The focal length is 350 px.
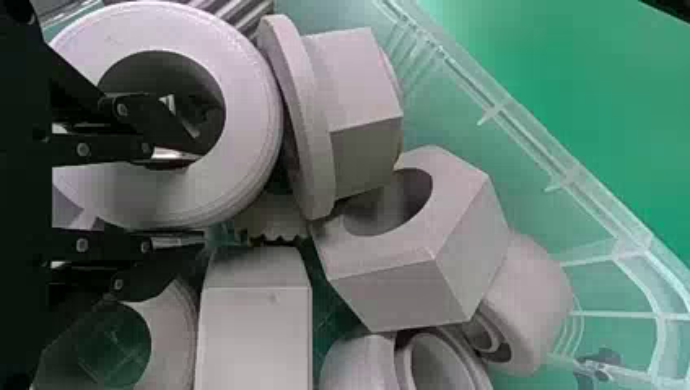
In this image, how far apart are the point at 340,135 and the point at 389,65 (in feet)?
0.148

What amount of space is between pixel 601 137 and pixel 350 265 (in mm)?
376

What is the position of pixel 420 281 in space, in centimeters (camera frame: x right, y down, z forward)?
(3.1, 3.5, 14.7)

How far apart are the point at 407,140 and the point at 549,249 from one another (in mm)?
102

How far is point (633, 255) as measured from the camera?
16.9cm

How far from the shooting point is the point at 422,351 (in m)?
0.206

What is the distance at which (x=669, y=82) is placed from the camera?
44.0cm

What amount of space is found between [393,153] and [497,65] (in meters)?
0.283

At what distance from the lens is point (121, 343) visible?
210mm

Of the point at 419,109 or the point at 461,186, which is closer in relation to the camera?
the point at 461,186

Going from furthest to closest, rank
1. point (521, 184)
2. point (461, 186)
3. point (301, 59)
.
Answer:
point (521, 184) → point (461, 186) → point (301, 59)

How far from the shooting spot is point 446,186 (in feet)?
0.532

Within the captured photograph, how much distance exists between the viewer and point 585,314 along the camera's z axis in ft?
0.678

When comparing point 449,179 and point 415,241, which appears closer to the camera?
point 415,241

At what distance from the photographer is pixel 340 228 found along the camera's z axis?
0.572ft

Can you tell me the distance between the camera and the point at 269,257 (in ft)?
0.629

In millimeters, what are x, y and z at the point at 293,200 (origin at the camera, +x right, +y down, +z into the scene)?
(-31, 1, 206)

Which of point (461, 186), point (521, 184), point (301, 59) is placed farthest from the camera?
point (521, 184)

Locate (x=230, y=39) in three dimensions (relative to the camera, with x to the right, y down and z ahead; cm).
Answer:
(-4.8, -6.6, 14.6)

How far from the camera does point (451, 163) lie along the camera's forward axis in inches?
6.85

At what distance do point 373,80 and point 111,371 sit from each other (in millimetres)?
223

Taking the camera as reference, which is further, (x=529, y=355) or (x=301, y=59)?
(x=529, y=355)

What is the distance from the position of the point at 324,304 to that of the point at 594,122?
0.362 meters
